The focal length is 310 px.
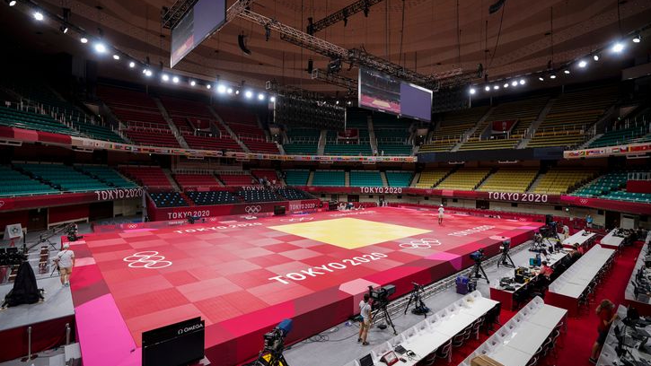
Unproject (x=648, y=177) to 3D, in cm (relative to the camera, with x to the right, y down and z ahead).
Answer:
(2340, -41, 2215)

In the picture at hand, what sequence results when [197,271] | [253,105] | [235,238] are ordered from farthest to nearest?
[253,105] > [235,238] > [197,271]

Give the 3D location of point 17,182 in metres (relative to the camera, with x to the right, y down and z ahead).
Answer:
(-19.15, -0.01, 19.69)

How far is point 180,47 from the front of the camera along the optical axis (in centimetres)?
1158

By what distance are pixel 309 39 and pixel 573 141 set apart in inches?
1050

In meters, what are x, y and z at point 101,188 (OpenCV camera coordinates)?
(-17.12, 0.46, 24.05)

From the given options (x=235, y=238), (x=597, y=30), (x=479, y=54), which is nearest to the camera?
(x=235, y=238)

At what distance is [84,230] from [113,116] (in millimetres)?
13935

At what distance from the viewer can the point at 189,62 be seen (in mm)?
30330

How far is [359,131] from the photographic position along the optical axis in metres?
45.4

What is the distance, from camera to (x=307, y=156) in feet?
131

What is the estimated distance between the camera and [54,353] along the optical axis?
7724 mm

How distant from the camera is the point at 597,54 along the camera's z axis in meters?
17.9

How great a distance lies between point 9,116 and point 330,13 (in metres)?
23.0

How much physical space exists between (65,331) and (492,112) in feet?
143

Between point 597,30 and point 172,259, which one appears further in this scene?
point 597,30

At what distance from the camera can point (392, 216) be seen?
1124 inches

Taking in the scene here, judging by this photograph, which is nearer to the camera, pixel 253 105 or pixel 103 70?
pixel 103 70

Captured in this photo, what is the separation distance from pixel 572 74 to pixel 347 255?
31351mm

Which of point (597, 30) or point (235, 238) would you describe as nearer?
point (235, 238)

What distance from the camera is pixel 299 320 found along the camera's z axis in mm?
8236

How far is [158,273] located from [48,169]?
60.8ft

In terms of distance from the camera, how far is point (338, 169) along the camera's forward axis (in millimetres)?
44807
